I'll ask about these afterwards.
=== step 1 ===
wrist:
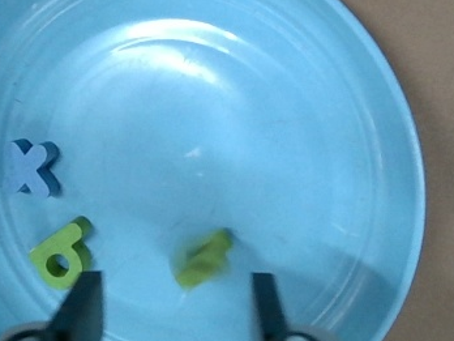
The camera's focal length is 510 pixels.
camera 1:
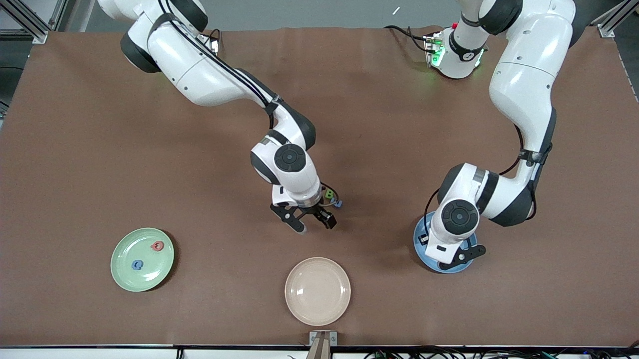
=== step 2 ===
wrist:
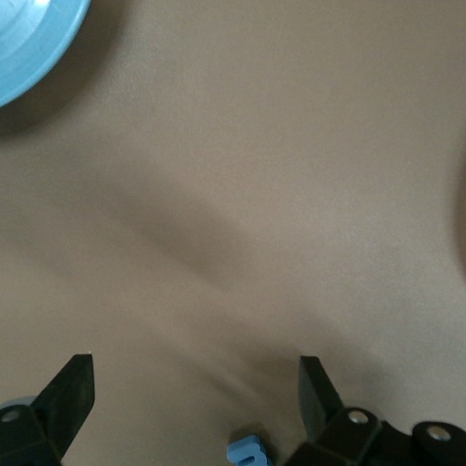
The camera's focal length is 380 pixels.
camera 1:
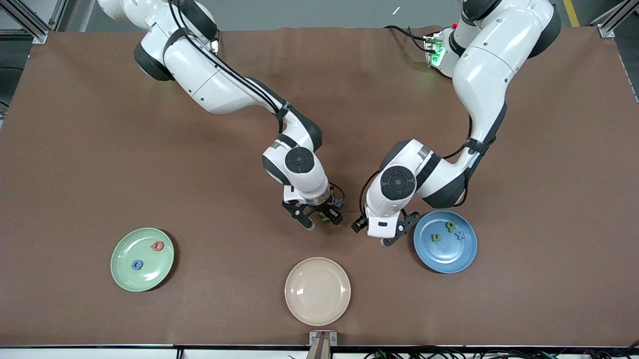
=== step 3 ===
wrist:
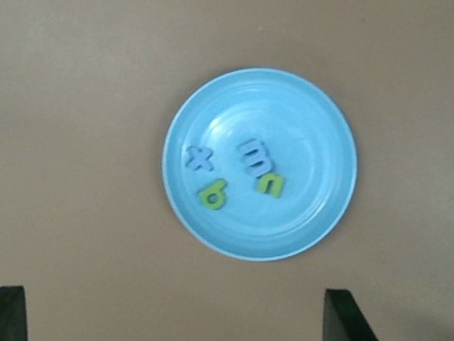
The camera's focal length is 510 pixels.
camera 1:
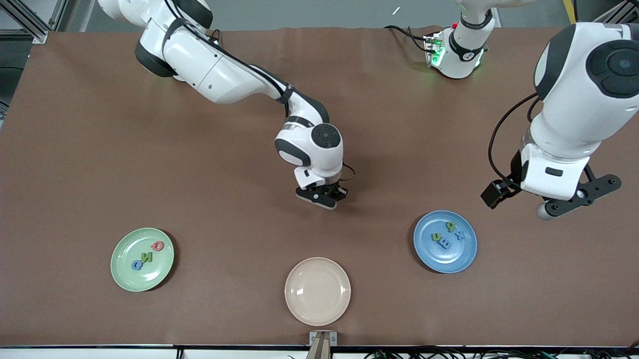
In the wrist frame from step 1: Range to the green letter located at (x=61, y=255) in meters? About 0.227 meters
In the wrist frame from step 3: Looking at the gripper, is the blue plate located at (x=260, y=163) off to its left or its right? Right
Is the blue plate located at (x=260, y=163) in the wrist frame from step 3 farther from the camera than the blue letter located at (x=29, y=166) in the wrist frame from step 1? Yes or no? Yes
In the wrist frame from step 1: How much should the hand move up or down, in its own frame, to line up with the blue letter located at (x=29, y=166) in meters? Up: 0.039 meters
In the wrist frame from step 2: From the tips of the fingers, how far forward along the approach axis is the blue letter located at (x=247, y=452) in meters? About 0.077 meters
